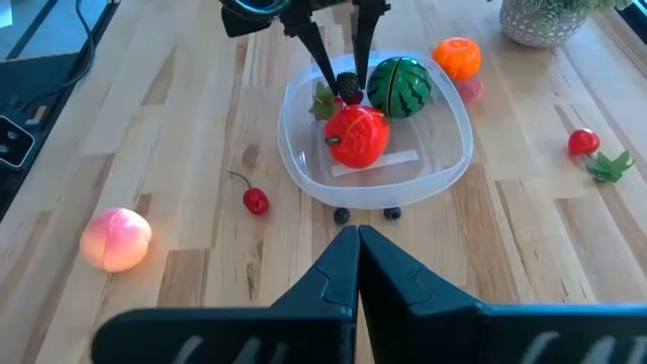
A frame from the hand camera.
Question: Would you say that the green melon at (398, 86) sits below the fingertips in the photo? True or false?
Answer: false

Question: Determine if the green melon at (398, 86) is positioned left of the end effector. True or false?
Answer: false

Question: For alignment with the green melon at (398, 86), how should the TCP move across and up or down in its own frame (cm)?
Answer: right by 5.6cm; up by 3.2cm

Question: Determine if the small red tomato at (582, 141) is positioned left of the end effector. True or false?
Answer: false

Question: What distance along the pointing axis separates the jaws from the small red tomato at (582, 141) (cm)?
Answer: 21.5cm

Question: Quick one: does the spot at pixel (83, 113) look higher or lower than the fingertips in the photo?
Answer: higher

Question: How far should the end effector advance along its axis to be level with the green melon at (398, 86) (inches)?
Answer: 9.4in

